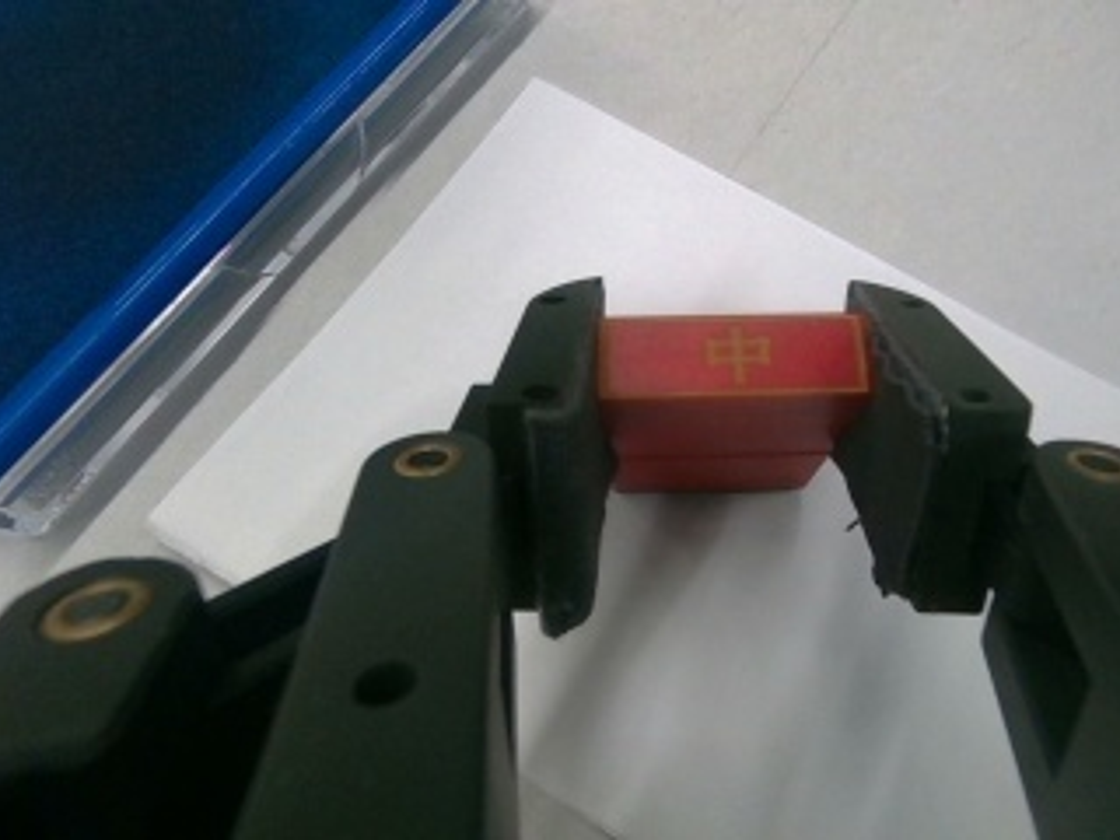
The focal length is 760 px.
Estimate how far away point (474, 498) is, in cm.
6.7
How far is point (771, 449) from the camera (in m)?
0.096
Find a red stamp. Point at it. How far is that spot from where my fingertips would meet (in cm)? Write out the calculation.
Where the fingertips would meet: at (705, 387), depth ≈ 10.8 cm
Red stamp: at (729, 400), depth ≈ 8.0 cm
Forward = object depth - fingertip depth = 8.0 - 10.8 = -2.8 cm
Right of the fingertips ≈ 0.1 cm
Down from the fingertips ≈ 0.3 cm
Straight-line distance = √(forward² + right² + down²) = √((-2.8)² + 0.1² + 0.3²) = 2.8 cm
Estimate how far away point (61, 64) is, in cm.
13.2
